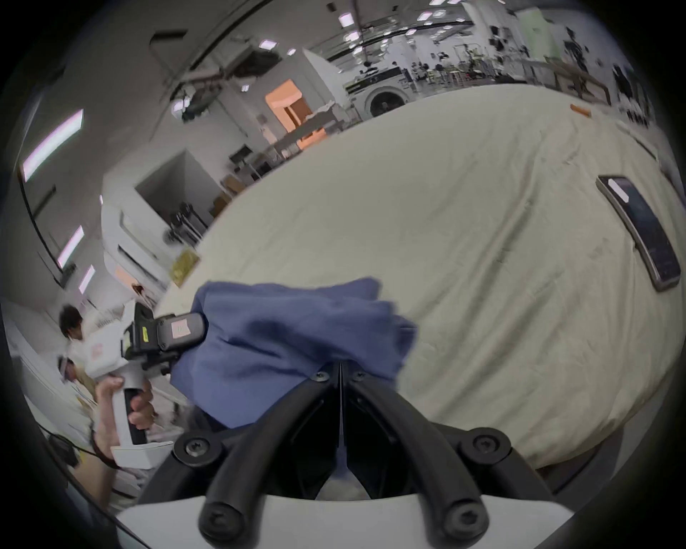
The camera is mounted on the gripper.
Depth of the spot at pixel (435, 380) from the viewer?
A. 0.113 m B. 0.174 m
-> A
Distance between the spot at pixel (283, 209) and the spot at pixel (401, 354) please
A. 0.639 m B. 0.931 m C. 0.302 m D. 0.439 m
-> D
In three-dimensional space, how far apart are the spot at pixel (276, 122) and the spot at pixel (320, 103)?
A. 2.486 m B. 1.643 m
-> B
Which is the more distant of the spot at pixel (401, 354) and the spot at pixel (283, 209)?
A. the spot at pixel (283, 209) B. the spot at pixel (401, 354)
-> A
How far is it from the spot at pixel (179, 202) over to the spot at pixel (435, 380)?
A. 16.575 m B. 7.589 m
-> B
distance camera the spot at pixel (320, 103)
A. 2.773 m B. 8.874 m C. 4.961 m
-> C
What distance separates the spot at pixel (498, 366) from the camera?
A. 0.017 m B. 0.053 m C. 0.030 m D. 0.094 m
-> D
distance from camera to the spot at pixel (179, 202)?
A. 4.901 m B. 7.692 m C. 3.123 m
-> A
